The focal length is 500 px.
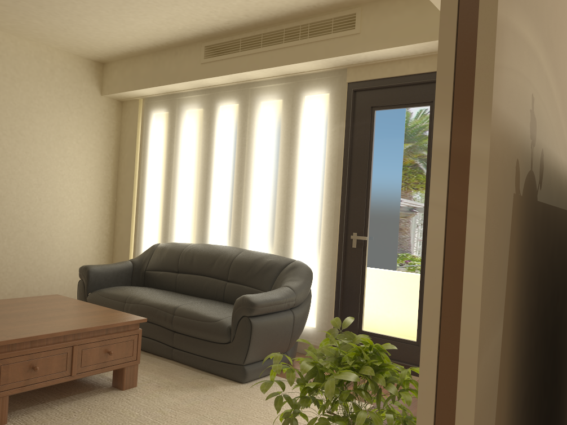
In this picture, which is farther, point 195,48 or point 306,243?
point 195,48

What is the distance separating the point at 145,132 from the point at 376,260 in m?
3.36

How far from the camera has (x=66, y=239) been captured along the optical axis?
232 inches

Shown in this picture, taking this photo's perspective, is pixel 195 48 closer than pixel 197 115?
Yes

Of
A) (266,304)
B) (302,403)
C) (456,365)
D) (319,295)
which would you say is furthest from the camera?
(319,295)

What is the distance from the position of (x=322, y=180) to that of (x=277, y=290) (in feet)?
3.70

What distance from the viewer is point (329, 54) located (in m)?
4.20

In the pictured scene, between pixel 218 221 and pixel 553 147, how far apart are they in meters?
4.09

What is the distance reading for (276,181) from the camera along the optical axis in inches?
191

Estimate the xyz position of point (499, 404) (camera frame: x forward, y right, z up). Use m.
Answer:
(1.08, 0.47, -0.42)

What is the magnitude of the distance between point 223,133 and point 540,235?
13.9ft

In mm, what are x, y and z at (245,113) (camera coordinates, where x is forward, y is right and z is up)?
(5116, -390, 1013)

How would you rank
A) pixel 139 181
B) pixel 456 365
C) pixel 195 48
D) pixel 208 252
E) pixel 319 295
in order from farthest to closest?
pixel 139 181, pixel 195 48, pixel 208 252, pixel 319 295, pixel 456 365

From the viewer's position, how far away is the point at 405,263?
4101 mm

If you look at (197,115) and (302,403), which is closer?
(302,403)

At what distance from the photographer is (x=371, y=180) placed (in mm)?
4315

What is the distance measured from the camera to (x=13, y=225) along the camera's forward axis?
5.40 meters

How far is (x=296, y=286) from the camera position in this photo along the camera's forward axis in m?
4.13

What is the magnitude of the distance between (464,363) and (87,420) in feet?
8.57

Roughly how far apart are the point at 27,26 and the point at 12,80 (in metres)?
0.63

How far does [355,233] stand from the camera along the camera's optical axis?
4.35m

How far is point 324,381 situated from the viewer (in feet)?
4.61

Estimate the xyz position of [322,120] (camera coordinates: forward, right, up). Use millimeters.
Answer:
(4558, 352, 840)
